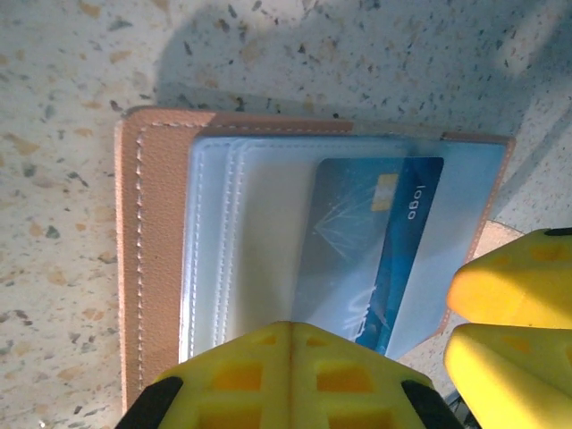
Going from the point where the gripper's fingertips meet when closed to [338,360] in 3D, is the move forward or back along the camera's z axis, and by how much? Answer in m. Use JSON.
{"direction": "back", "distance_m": 0.023}

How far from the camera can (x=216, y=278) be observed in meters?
0.08

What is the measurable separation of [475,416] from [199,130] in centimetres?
9.4

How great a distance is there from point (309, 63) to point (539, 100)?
14.5cm

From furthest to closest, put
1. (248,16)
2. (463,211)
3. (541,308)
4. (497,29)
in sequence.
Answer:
1. (463,211)
2. (497,29)
3. (541,308)
4. (248,16)

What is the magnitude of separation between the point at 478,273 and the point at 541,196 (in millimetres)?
158

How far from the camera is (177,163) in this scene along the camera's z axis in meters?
0.07

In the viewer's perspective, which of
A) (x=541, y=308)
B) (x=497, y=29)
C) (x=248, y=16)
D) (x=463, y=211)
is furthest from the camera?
(x=463, y=211)

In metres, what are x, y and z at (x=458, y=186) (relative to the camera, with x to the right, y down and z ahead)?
(0.068, -0.011, 0.137)

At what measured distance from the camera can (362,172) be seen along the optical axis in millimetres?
100

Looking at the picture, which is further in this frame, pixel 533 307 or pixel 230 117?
pixel 533 307

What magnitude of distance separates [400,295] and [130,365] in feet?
0.34

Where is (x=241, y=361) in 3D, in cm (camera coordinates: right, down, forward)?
(-0.9, 3.0, 7.1)

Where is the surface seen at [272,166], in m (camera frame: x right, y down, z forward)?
(-0.003, -0.011, 0.081)

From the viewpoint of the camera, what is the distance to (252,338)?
80 mm

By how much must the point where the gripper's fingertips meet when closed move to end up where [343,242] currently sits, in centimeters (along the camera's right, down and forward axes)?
(1.6, -2.6, 1.3)

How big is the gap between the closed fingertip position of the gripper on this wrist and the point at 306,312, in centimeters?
1.5

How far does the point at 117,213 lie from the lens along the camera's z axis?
6.8 cm

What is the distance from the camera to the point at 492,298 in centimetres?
10.9

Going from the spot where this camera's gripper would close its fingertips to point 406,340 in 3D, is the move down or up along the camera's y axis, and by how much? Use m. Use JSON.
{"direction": "down", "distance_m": 0.024}

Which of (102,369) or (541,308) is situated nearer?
(102,369)

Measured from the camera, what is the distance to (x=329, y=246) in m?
0.10

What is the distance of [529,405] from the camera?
72 mm

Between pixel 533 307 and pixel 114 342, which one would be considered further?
pixel 533 307

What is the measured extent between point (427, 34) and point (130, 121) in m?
0.09

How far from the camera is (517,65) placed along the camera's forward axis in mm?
141

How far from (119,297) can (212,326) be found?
0.079 ft
